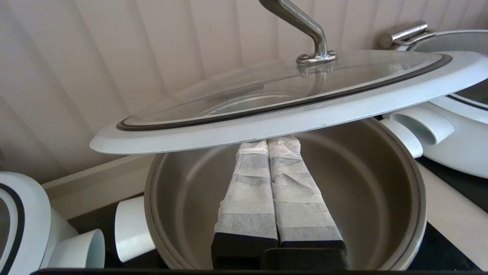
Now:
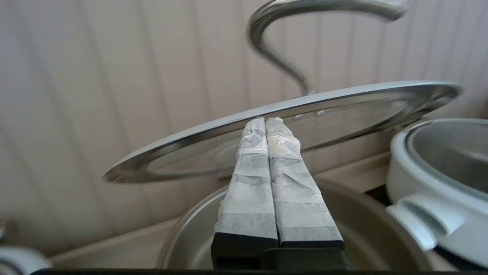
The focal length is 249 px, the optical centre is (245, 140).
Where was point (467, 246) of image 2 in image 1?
[451, 153]
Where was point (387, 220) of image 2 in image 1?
[377, 130]
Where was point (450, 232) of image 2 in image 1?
[438, 141]
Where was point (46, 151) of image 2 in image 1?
[8, 72]
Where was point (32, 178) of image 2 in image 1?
[1, 103]
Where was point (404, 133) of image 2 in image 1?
[405, 46]
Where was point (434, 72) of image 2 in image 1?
out of view
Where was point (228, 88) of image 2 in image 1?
out of view
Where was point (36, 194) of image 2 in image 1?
[12, 120]
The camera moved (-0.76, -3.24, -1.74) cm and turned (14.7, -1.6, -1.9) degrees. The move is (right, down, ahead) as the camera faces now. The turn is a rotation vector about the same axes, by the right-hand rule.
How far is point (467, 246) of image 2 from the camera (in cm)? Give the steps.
In image 1: (451, 153)
Lens distortion: small
Corrected for the turn = (451, 153) rotated by (-14.7, 1.6, 1.9) degrees = (473, 228)
Disparity in y = 228 - 246 = -18 px
Pixels from centre = 228 - 140 = 88 px
Depth = (focal length * move down - pixels from centre * move ahead) / disparity = (249 * (-3.24) - 88 * (-1.74)) / (-18) = (-806.76 - (-153.12)) / (-18) = -653.64 / (-18) = 36.3 cm
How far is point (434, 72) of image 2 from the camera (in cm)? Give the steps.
In image 1: out of view, so can't triangulate
Depth ≈ 58.7 cm
